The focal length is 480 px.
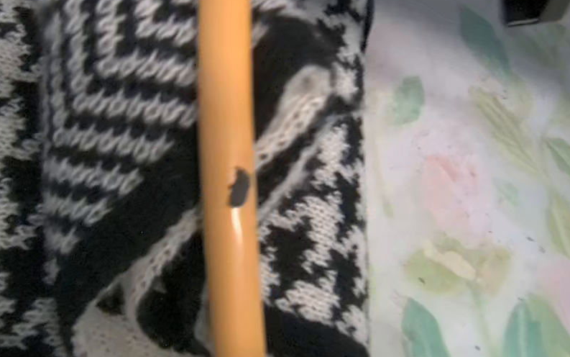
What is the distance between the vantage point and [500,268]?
0.762 ft

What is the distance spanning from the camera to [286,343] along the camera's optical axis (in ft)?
0.357

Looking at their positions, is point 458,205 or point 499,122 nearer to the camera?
point 458,205

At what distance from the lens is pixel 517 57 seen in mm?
288

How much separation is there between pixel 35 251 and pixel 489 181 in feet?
0.678

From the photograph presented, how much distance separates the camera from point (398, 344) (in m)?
0.196

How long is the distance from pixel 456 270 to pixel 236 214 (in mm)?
160

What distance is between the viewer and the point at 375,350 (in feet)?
0.625

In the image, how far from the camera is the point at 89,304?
102 millimetres

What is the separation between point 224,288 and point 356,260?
51 mm

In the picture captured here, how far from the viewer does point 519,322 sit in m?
0.226

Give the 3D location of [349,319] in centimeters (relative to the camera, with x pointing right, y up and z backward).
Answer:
(1.5, -3.2, -12.0)

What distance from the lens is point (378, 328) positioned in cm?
19.4

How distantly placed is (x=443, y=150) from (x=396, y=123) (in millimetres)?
27

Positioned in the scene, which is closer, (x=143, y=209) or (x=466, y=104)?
(x=143, y=209)

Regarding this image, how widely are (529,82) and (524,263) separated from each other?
10.3 cm

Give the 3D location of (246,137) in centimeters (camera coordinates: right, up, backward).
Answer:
(-0.8, 0.7, -8.8)

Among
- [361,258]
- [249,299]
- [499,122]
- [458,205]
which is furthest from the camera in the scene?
[499,122]

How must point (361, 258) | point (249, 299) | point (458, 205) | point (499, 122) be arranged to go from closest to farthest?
1. point (249, 299)
2. point (361, 258)
3. point (458, 205)
4. point (499, 122)

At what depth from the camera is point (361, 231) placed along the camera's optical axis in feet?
0.440

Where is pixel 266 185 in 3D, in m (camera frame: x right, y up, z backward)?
(-0.004, -0.001, -0.100)

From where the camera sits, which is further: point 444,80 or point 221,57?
point 444,80

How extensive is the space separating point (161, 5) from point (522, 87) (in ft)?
0.786
